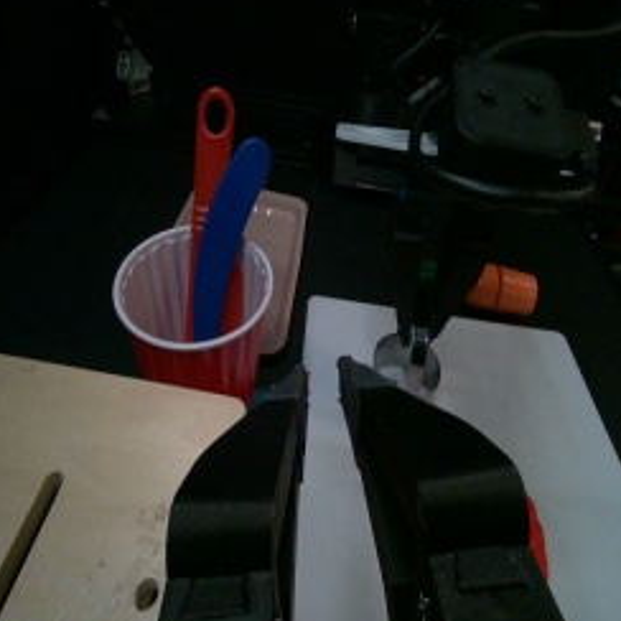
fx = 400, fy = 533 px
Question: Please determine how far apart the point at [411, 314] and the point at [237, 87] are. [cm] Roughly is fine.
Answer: 51 cm

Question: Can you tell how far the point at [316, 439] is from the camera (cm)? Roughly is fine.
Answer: 30 cm

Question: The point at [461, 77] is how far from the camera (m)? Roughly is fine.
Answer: 0.18 m

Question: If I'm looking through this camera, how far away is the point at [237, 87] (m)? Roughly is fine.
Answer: 0.66 m

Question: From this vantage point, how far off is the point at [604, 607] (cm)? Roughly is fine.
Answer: 24 cm

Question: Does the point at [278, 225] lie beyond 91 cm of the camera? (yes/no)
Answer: No

